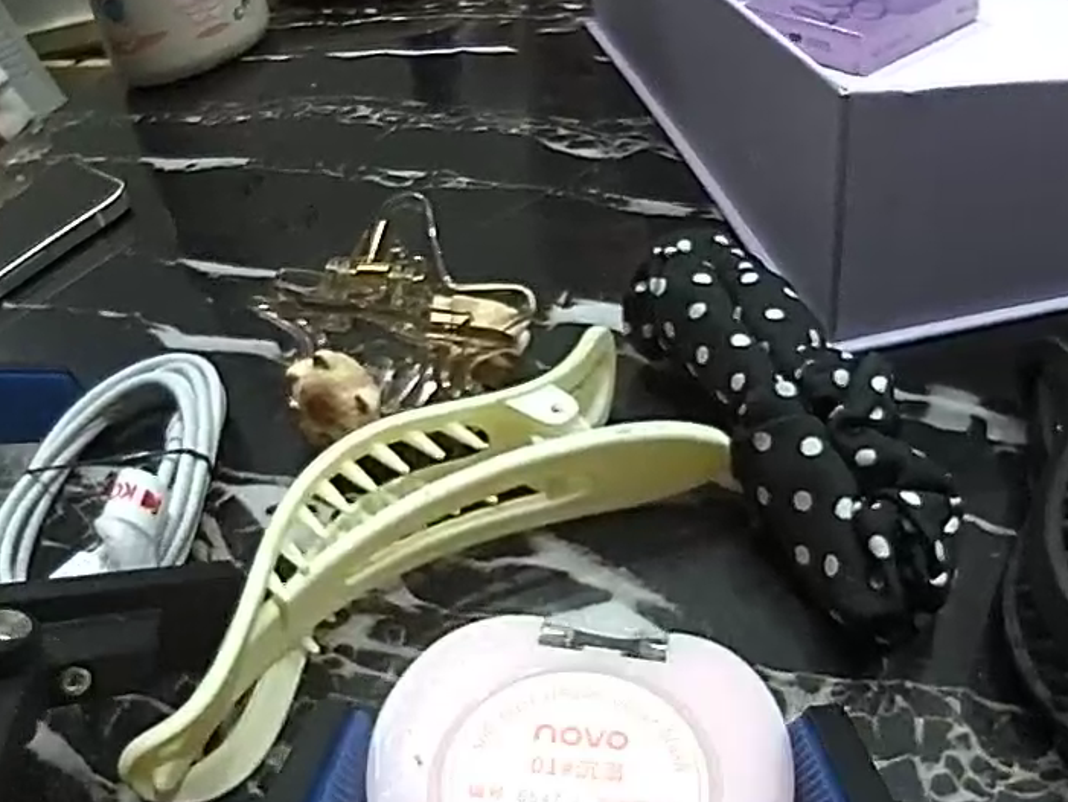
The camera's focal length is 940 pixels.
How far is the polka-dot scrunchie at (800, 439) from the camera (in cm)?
14.9
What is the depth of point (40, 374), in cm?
18.4
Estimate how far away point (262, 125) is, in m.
0.315
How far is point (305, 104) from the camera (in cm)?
32.3
